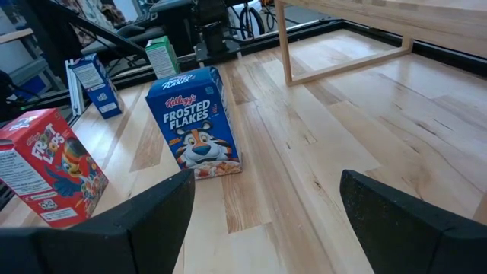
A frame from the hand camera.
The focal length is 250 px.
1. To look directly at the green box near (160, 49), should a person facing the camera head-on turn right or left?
Right.
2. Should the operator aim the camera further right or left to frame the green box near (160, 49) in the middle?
Left.
